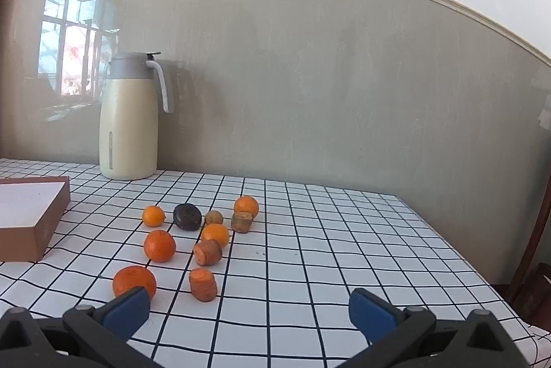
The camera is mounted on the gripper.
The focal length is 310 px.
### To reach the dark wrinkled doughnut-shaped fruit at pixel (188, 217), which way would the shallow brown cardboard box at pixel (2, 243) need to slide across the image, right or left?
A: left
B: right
B

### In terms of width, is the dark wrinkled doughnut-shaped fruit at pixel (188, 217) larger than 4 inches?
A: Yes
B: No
B

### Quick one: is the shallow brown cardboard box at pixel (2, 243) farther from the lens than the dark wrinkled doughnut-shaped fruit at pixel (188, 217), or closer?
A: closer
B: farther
A

